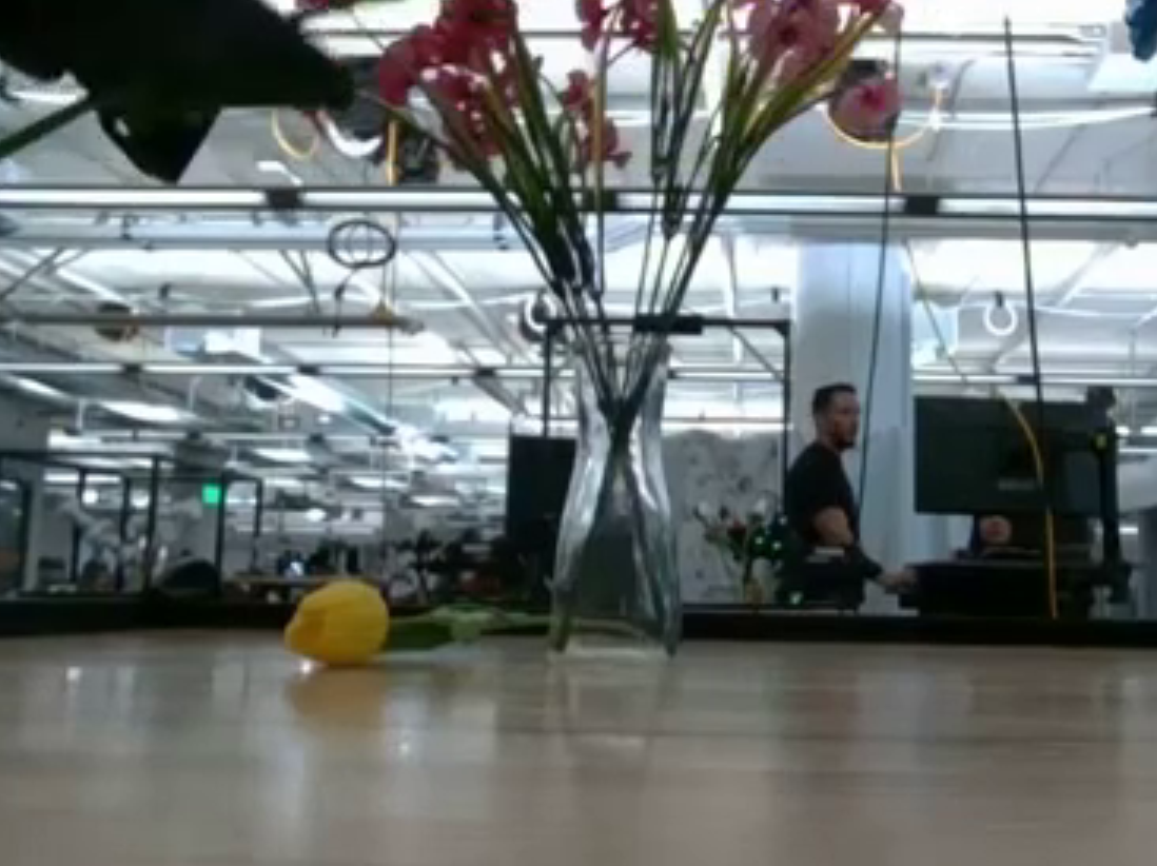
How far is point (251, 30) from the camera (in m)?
0.304
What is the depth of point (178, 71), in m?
0.300
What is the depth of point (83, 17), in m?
0.286
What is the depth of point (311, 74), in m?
0.310
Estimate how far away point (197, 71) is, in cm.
30.1
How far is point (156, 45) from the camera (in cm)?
29.3
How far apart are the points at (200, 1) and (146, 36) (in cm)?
1.9
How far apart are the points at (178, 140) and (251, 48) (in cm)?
11.4
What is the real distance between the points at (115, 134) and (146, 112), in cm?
4.2
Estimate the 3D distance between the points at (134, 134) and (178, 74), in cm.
7.6
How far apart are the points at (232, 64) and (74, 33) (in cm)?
3.9
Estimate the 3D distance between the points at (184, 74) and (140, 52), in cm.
1.3
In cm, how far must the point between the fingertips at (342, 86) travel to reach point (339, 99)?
0.4
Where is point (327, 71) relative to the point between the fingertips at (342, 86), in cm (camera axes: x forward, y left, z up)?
-0.5, 0.3, 0.3
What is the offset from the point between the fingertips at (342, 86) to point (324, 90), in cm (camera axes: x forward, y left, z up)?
-0.6, 0.4, -0.3
